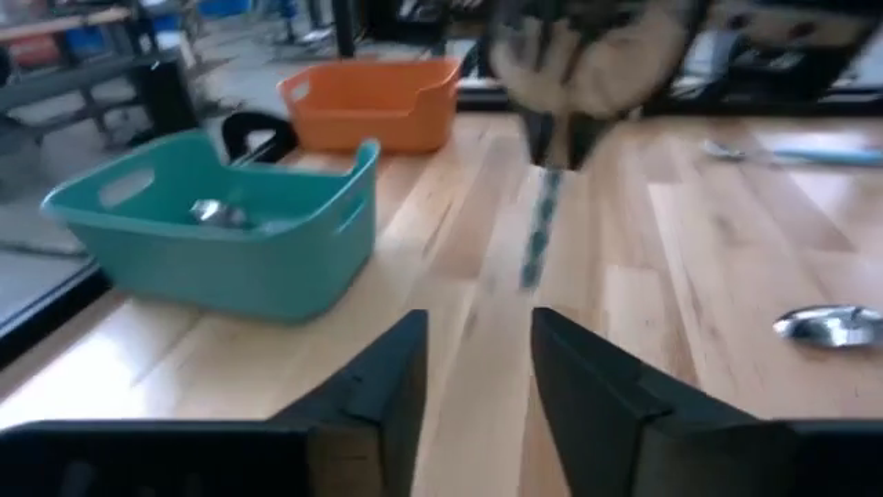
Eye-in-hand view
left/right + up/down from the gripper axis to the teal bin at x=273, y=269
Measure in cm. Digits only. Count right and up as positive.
(-11, -4)
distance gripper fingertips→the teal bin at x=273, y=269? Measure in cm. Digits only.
18
